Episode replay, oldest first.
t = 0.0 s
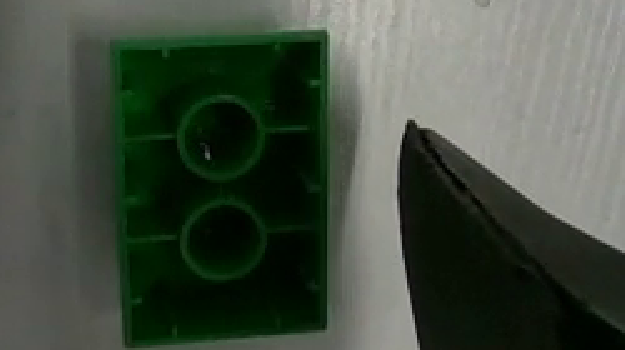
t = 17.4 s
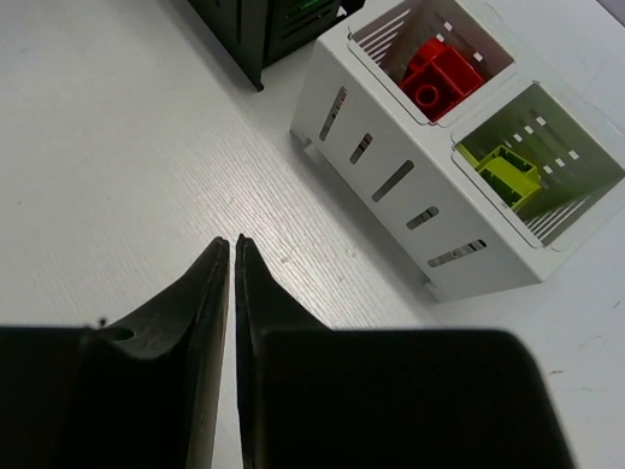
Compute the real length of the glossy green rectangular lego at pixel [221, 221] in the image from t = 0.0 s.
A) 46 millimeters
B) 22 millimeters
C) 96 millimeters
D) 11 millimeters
A) 46 millimeters
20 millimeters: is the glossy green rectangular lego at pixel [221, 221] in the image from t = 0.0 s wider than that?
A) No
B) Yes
B) Yes
